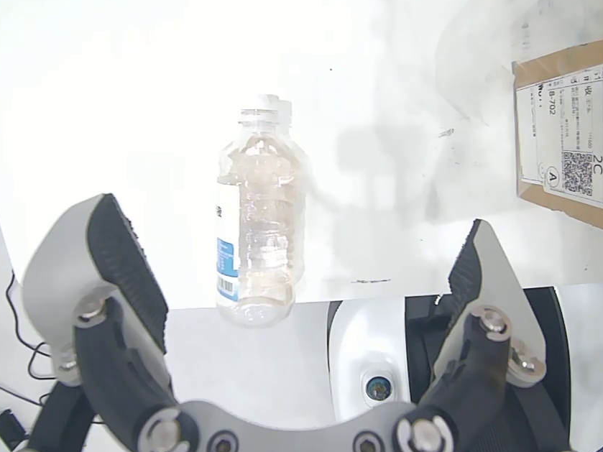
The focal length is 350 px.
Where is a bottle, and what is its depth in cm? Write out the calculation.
Location: (259, 190)
Opposite edges: (260, 95), (260, 326)
Span in pixels = 326 − 95 = 231 px
Actual span ≈ 19.0 cm
Distance = focal length × actual span ÷ span in pixels = 350 × 19.0 ÷ 231 = 28.8 cm
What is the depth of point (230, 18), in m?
0.280
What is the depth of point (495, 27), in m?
0.268
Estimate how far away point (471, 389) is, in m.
0.071
